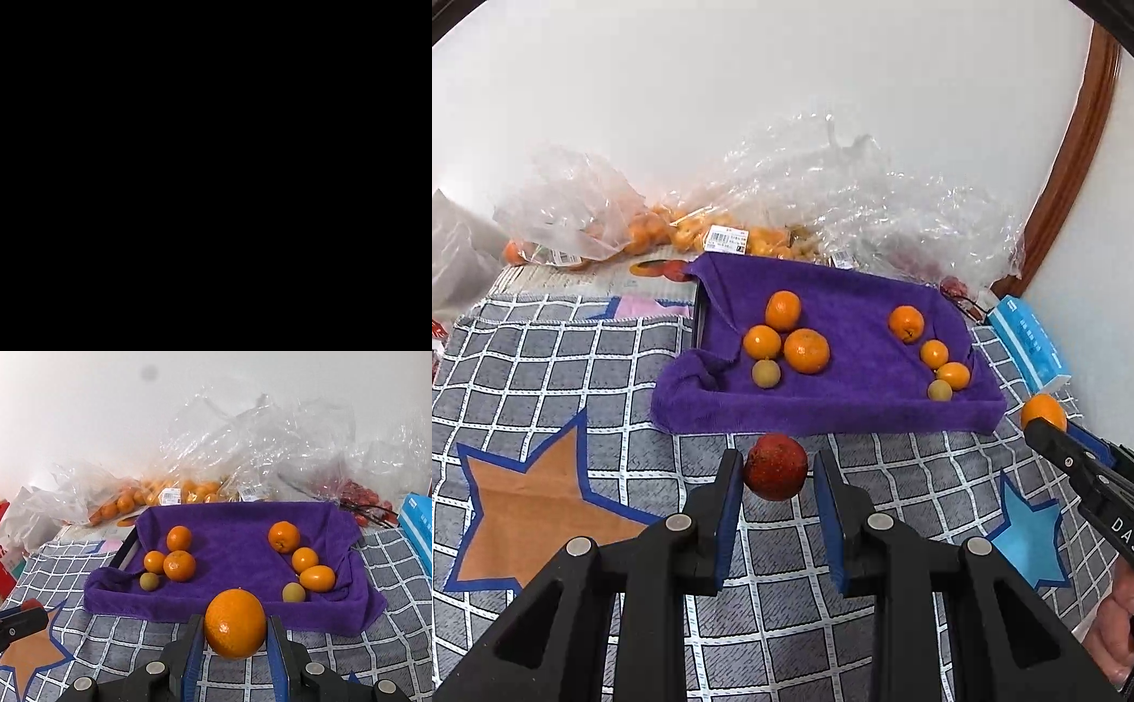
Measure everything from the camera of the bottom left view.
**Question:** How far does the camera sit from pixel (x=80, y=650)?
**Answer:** Approx. 238 mm.

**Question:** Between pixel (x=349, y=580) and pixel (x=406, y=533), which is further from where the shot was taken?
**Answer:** Pixel (x=406, y=533).

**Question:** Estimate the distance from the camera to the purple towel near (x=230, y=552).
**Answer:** Approx. 349 mm.

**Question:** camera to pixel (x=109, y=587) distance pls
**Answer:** Approx. 295 mm.

